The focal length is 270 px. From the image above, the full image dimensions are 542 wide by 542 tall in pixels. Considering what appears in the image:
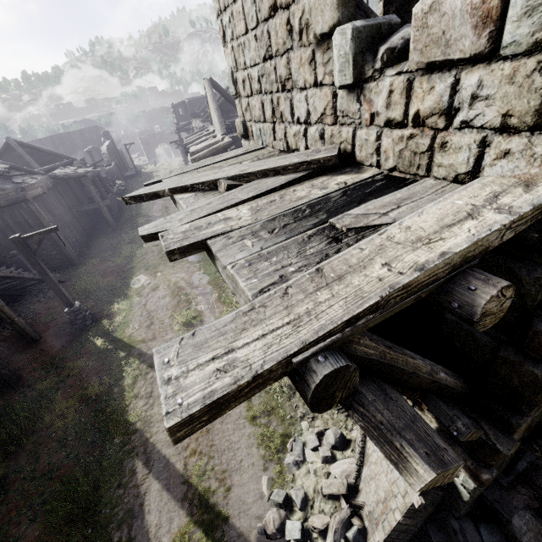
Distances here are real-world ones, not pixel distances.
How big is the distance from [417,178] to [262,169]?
1.69 metres

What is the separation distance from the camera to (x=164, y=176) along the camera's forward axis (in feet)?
15.9

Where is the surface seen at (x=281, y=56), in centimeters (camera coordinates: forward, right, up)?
(367, 14, 291)

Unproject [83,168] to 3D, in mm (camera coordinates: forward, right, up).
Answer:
(22438, -15531, 8449)

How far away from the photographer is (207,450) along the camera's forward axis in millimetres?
6668

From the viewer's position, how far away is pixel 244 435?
6.74 metres

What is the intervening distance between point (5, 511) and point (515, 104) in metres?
11.7

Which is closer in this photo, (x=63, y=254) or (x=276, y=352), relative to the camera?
(x=276, y=352)

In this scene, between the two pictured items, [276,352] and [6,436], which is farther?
[6,436]

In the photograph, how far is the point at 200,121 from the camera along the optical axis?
2911cm

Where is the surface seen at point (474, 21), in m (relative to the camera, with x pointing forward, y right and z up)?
(1.74, 1.30, 1.60)

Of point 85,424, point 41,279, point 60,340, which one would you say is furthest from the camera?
point 41,279

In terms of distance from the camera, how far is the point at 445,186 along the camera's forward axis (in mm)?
2275

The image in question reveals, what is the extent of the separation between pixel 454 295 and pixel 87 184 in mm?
26209

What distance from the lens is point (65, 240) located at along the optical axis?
18.8 m

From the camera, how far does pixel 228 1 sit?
14.1 feet

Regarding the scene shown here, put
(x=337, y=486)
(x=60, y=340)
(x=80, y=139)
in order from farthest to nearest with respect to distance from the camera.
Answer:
1. (x=80, y=139)
2. (x=60, y=340)
3. (x=337, y=486)

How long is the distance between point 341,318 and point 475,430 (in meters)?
1.93

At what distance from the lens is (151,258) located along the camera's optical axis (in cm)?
1739

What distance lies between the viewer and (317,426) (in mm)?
6773

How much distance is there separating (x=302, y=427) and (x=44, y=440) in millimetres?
7772

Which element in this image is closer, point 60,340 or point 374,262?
point 374,262

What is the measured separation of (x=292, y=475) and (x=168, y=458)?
315cm
